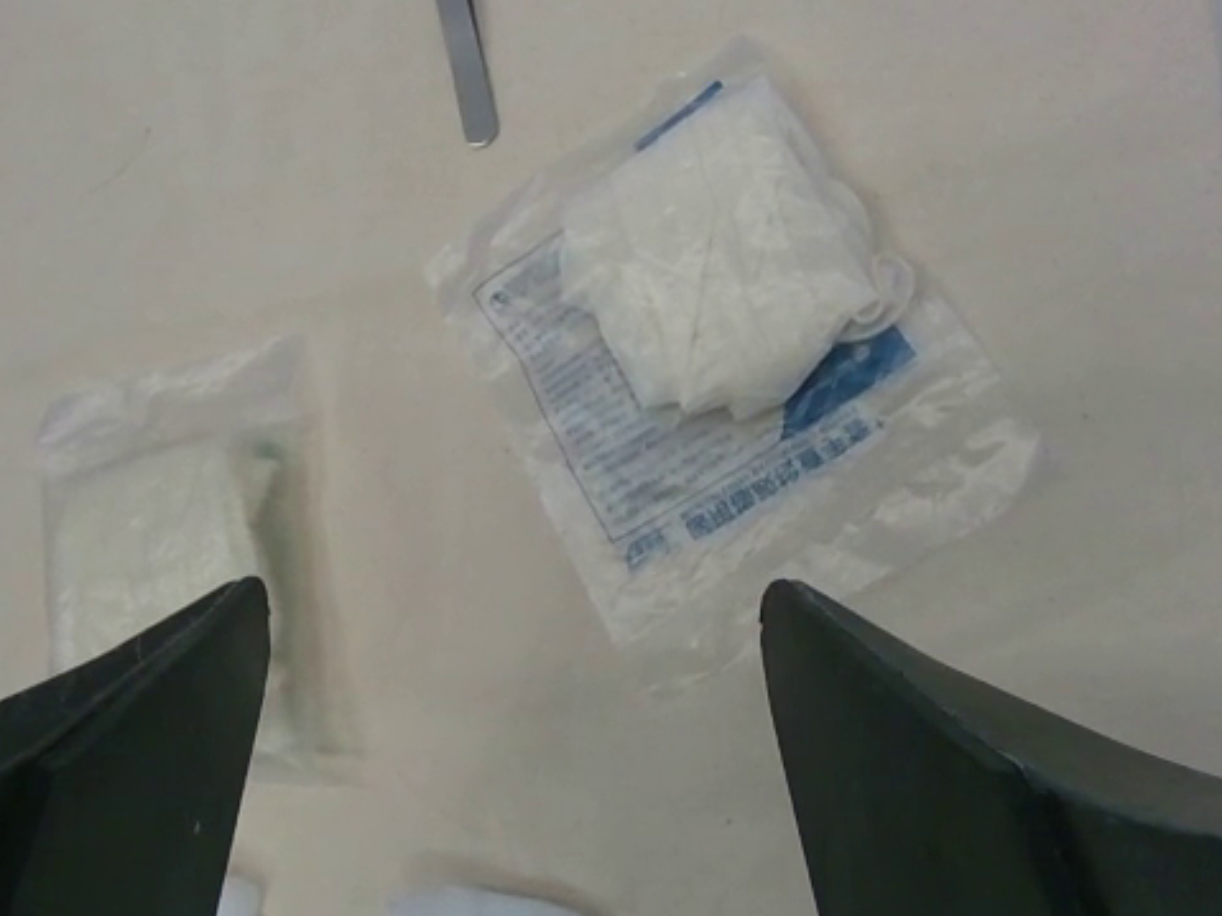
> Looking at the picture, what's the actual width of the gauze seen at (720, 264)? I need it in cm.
6.2 cm.
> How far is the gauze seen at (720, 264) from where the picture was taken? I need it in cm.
22.8 cm.
